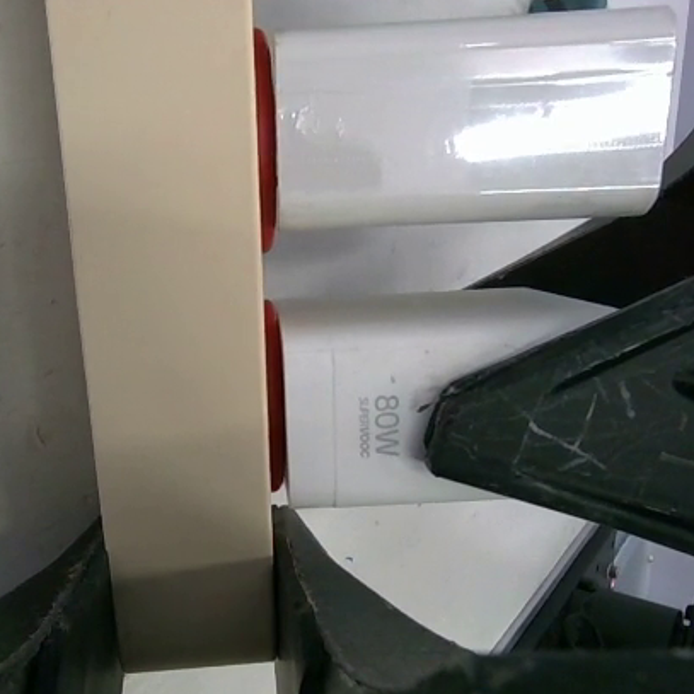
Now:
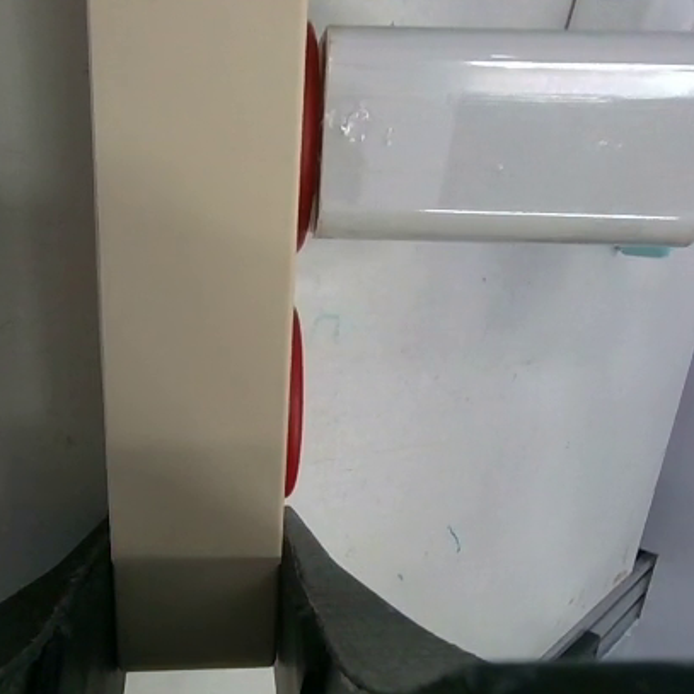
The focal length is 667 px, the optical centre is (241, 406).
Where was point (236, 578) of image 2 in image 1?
moved
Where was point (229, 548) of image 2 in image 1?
moved
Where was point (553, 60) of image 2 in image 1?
moved
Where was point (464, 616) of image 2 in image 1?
[445, 564]
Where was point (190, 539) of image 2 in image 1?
moved
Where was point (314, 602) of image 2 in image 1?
on the gripper
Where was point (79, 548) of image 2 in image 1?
on the gripper
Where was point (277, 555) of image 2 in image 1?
on the gripper
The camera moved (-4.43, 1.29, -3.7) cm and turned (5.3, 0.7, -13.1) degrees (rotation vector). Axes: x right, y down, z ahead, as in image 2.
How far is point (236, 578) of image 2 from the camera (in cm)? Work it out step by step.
Match in image 1: it moved, so can't triangulate
Depth by eye ≈ 11.5 cm
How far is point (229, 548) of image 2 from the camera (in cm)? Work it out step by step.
Match in image 1: it moved, so can't triangulate
Depth by eye ≈ 11.2 cm
